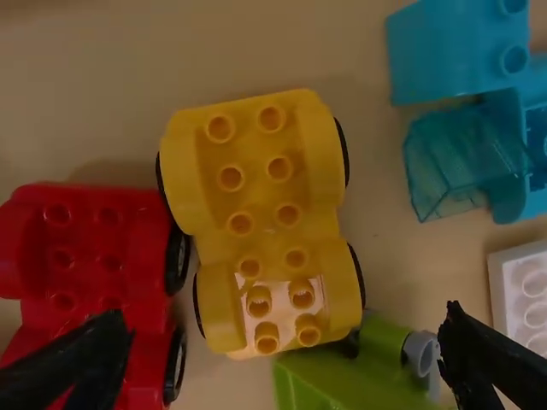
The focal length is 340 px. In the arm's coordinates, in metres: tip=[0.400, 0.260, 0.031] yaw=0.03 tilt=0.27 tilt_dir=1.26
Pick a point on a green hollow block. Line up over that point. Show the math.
Green hollow block: at (318, 377)
Where the gripper would land: (275, 289)
Gap right in the image ~ 0.017 m
Gap up in the image ~ -0.037 m
Image right, in the arm's axes = (cos(yaw), sin(yaw)) = (cos(0.03), sin(0.03)) = (1.000, 0.030)
Image up, in the arm's axes = (-sin(yaw), cos(yaw)) = (-0.030, 1.000)
Move = gap right * image right + gap up * image up = 0.017 * (1.000, 0.030) + (-0.037) * (-0.030, 1.000) = (0.018, -0.036) m
New position = tip + move = (0.400, 0.260) + (0.018, -0.036) = (0.418, 0.224) m
Distance to move = sqrt(0.018**2 + (-0.036)**2) = 0.040 m
Lined up to begin with (within 0.02 m)? 0.040 >= 0.02, so no
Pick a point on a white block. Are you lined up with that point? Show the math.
White block: at (517, 269)
Where the gripper would land: (275, 289)
Gap right in the image ~ 0.108 m
Gap up in the image ~ -0.002 m
Image right, in the arm's axes = (cos(yaw), sin(yaw)) = (cos(0.03), sin(0.03)) = (1.000, 0.030)
Image up, in the arm's axes = (-sin(yaw), cos(yaw)) = (-0.030, 1.000)
Move = gap right * image right + gap up * image up = 0.108 * (1.000, 0.030) + (-0.002) * (-0.030, 1.000) = (0.108, 0.001) m
New position = tip + move = (0.400, 0.260) + (0.108, 0.001) = (0.508, 0.261) m
Distance to move = sqrt(0.108**2 + 0.001**2) = 0.108 m
Lined up (within 0.02 m)? 0.108 >= 0.02, so no
